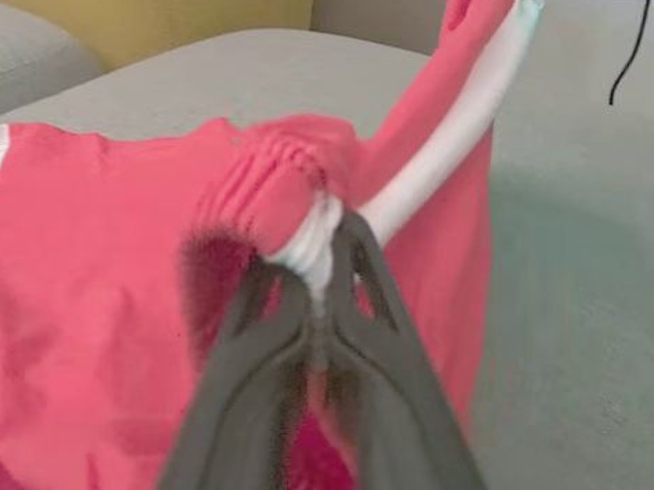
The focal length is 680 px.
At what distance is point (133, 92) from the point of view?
0.479 metres

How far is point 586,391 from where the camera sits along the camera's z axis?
0.924ft

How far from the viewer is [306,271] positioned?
9.2 centimetres

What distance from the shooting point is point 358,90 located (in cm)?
49.4

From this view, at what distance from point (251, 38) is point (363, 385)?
0.585 meters

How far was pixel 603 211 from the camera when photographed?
1.301 feet

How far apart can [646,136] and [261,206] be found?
19.04 inches

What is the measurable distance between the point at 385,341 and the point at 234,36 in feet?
1.912

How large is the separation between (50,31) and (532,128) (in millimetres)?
486

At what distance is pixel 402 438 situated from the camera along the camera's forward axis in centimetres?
7.1

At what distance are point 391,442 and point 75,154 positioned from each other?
12.79 inches

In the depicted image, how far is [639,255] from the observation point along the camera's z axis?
0.365 m

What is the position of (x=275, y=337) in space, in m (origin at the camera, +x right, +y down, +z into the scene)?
(-0.006, 0.011, 0.082)

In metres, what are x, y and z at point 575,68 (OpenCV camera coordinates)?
(0.388, -0.275, 1.040)

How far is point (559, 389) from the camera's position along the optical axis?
279 mm

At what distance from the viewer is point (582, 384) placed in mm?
283

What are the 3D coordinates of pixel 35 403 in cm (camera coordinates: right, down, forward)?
(-9.0, 4.9, 21.4)
